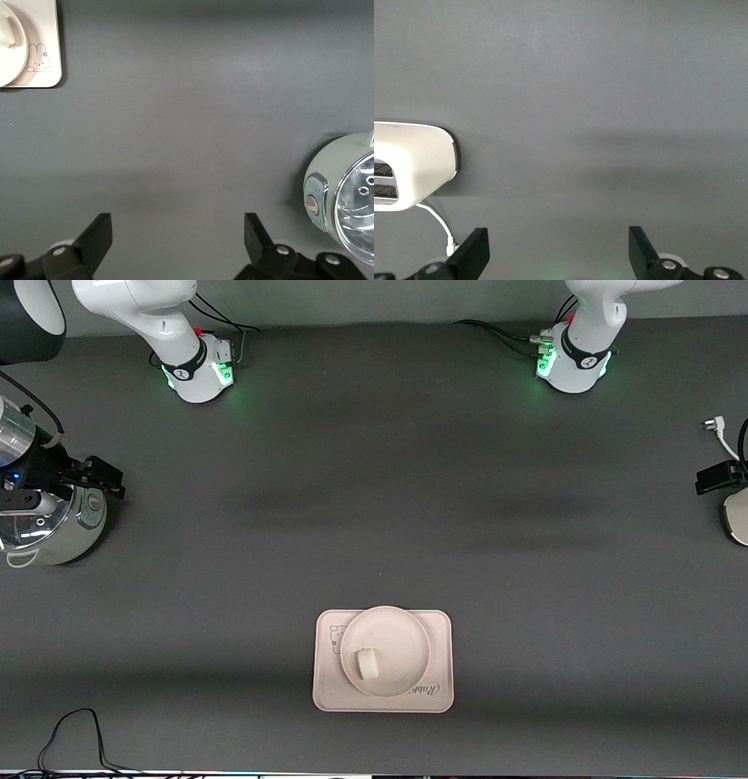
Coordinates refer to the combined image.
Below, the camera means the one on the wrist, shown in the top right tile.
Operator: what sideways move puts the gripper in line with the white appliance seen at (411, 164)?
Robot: left by 10.5 inches
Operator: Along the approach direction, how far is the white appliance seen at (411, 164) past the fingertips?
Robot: roughly 9.5 inches
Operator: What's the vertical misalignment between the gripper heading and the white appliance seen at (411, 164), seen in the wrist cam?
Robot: up by 0.8 inches
